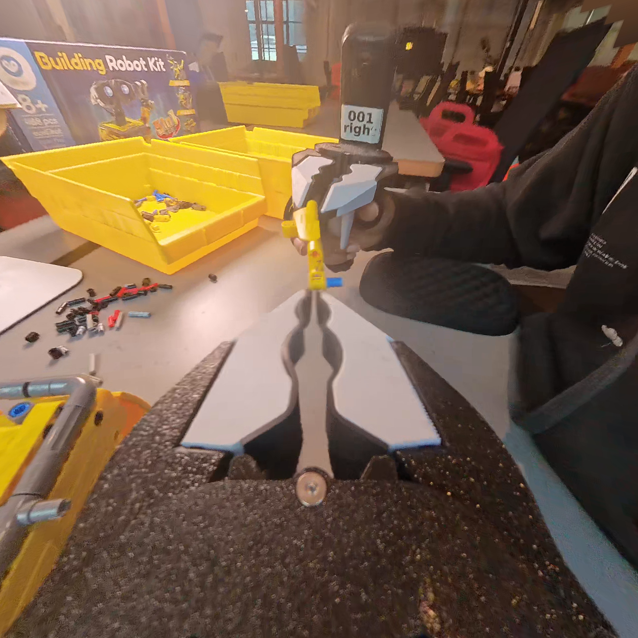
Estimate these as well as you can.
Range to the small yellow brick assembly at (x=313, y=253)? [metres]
Around 0.148 m.
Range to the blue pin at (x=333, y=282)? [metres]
Around 0.154 m.
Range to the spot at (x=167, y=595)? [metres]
Around 0.040 m.
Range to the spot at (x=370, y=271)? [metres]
Around 0.346 m.
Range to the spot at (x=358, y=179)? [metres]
Around 0.192 m.
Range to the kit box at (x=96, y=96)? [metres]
Around 0.455 m.
